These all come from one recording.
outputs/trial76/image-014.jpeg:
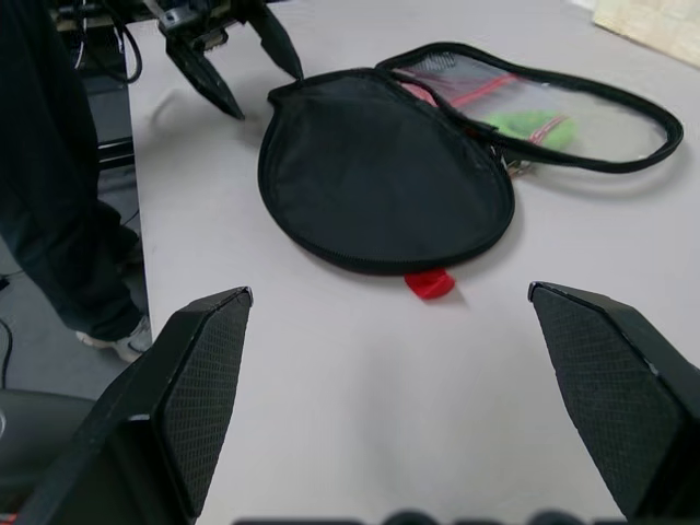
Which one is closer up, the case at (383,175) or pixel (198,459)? Pixel (198,459).
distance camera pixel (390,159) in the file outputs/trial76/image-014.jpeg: Approx. 32.2 cm.
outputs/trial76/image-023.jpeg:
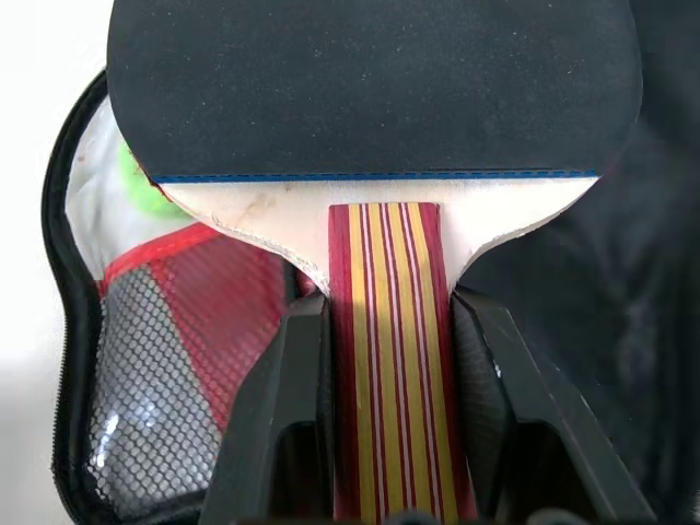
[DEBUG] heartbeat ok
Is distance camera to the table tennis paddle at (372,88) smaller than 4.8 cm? No.
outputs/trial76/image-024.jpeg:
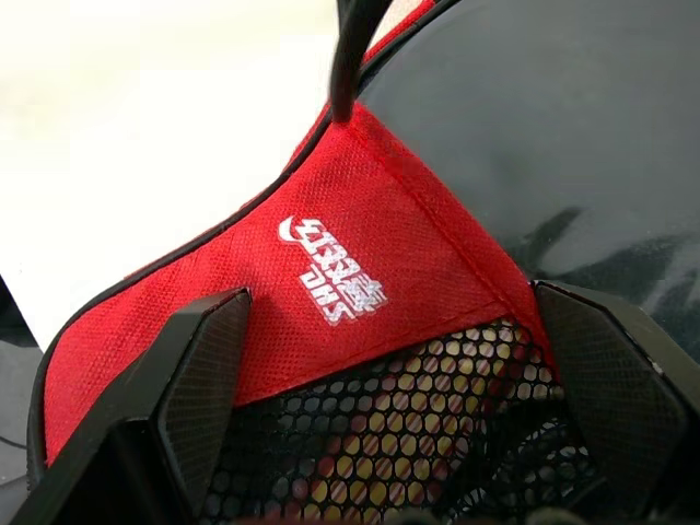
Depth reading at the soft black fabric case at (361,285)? Approx. 10.6 cm.
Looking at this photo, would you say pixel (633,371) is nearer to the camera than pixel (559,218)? Yes.
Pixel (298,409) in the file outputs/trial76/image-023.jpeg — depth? Approx. 6.1 cm.
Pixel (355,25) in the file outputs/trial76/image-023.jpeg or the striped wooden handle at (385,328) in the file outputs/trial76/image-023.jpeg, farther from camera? Pixel (355,25) in the file outputs/trial76/image-023.jpeg.
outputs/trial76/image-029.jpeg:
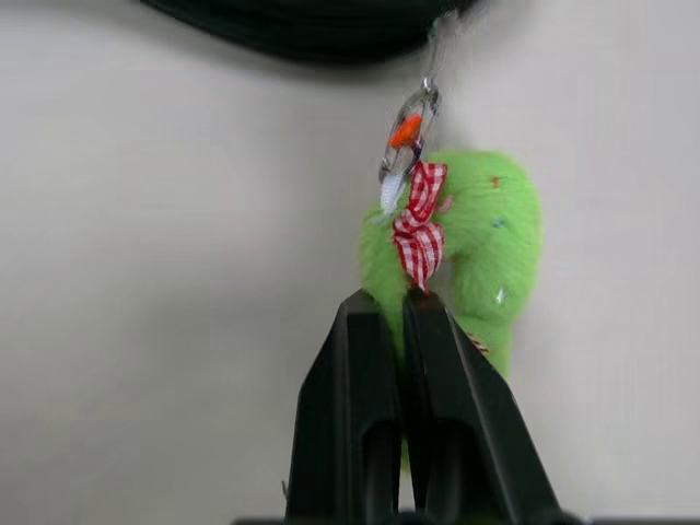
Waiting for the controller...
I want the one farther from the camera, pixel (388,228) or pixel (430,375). Pixel (388,228).
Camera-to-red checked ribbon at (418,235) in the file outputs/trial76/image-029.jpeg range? Approx. 9.1 cm.
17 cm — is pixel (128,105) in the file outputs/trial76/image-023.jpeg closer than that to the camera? Yes.
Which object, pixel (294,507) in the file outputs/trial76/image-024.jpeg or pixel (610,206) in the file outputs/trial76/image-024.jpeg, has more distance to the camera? Pixel (610,206) in the file outputs/trial76/image-024.jpeg.
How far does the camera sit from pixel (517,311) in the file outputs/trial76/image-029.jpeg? Approx. 10.6 cm.
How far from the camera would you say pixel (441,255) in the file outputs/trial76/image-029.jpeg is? Approx. 9.3 cm.
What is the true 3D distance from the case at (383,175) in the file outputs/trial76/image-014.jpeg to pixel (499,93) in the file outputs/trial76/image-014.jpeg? Approx. 17.8 cm.
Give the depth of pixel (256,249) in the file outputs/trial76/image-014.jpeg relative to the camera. Approx. 26.7 cm.
